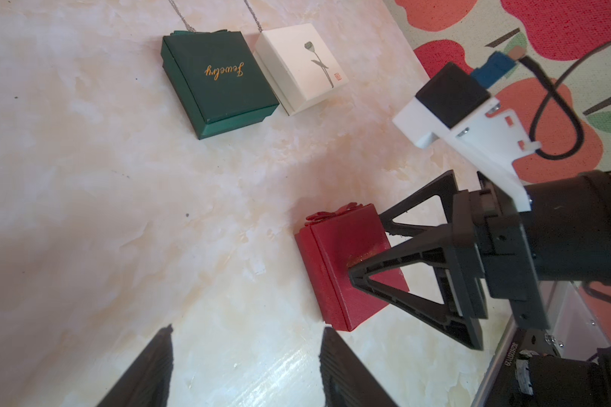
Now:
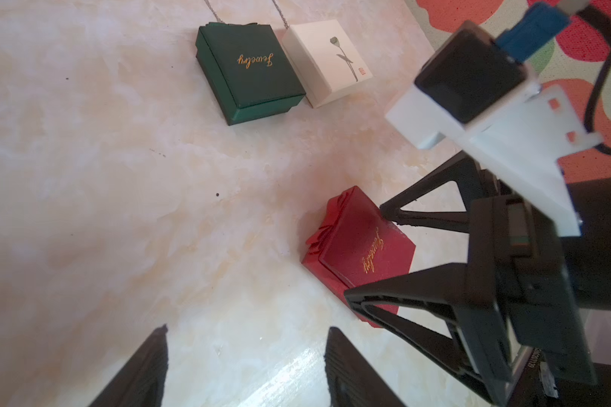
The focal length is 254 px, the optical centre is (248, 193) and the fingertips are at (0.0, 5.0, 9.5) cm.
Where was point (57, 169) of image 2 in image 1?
[5, 200]
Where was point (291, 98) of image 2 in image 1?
[263, 109]
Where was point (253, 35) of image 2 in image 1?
[222, 43]
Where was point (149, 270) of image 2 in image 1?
[113, 301]
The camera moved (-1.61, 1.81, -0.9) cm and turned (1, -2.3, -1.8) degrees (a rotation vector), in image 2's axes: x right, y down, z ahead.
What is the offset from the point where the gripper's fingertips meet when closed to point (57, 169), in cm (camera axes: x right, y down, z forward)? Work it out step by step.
Same point in image 1: (5, 200)
Lens distortion: small
With the camera's turn undone = (5, 200) rotated by (-1, 2.3, 1.8) degrees = (24, 197)
Shift in x = 24 − 57 = -33 px
Pixels from centre = 24 − 248 = -224 px
Depth = (focal length × move right − pixels from centre × move ahead) / shift = (254 × (-1.61) − (-224) × (-0.9)) / (-33) = (-408.94 − 201.6) / (-33) = -610.54 / (-33) = 18.5 cm
Right of the camera ≈ -14.0 cm
Down from the camera ≈ -1.6 cm
Offset = (right, down, depth) − fingertips = (-14.0, -1.6, 18.5) − (0.0, 5.0, 9.5) = (-14.0, -6.6, 9.0) cm
Would the fingertips close on that exact spot? no
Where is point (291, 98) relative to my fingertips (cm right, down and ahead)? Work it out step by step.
Same point in image 1: (263, 109)
Lens distortion: small
With the camera's turn undone = (263, 109) rotated by (-1, 2.3, 1.8) degrees = (276, 114)
Shift in y = 114 − 98 = 16 px
Pixels from centre = 114 − 193 = -79 px
Depth = (focal length × move down − pixels from centre × move ahead) / shift = (254 × 1.81 − (-79) × (-0.9)) / 16 = (459.74 − 71.1) / 16 = 388.64 / 16 = 24.3 cm
Right of the camera ≈ 4.1 cm
Down from the camera ≈ -8.5 cm
Offset = (right, down, depth) − fingertips = (4.1, -8.5, 24.3) − (0.0, 5.0, 9.5) = (4.1, -13.5, 14.8) cm
Would the fingertips close on that exact spot? no
